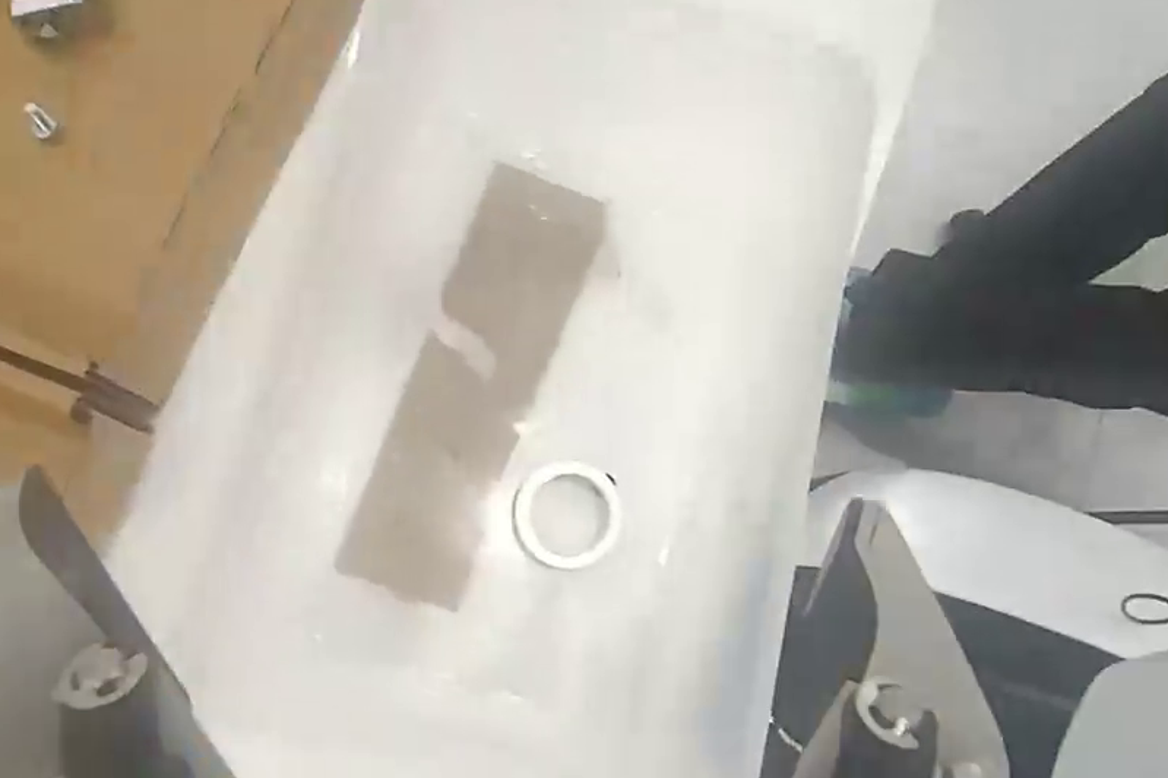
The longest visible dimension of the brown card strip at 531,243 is 0.239 meters.
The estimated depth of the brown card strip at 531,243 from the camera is 0.359 meters.
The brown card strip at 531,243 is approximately 0.064 meters in width.
